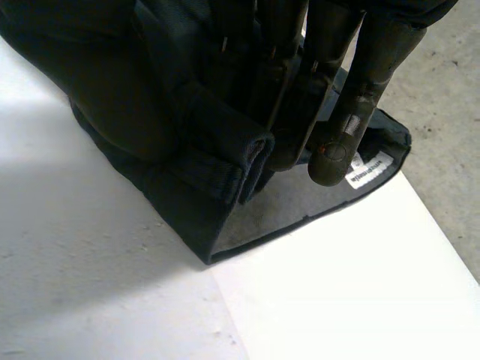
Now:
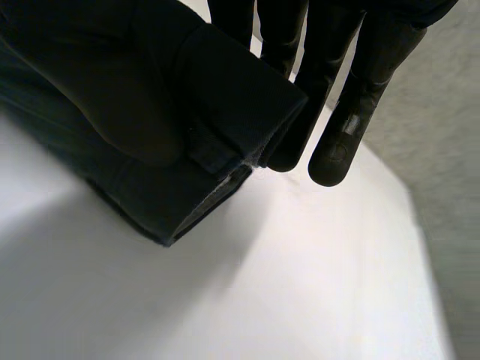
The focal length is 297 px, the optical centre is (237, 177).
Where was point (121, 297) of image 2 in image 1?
out of view
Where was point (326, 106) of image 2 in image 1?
[449, 242]
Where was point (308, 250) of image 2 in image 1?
out of view
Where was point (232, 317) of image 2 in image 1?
out of view
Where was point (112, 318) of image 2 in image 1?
out of view
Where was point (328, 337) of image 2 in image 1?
out of view
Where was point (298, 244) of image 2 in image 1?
out of view
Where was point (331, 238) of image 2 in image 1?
out of view
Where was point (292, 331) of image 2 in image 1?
out of view
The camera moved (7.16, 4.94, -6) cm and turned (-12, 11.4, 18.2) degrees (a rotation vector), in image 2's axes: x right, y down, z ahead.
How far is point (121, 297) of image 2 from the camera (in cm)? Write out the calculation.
In image 1: out of view, so can't triangulate
Estimated depth ~ 14.5 cm
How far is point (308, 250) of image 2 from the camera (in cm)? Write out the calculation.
In image 1: out of view, so can't triangulate
Estimated depth ~ 26.1 cm
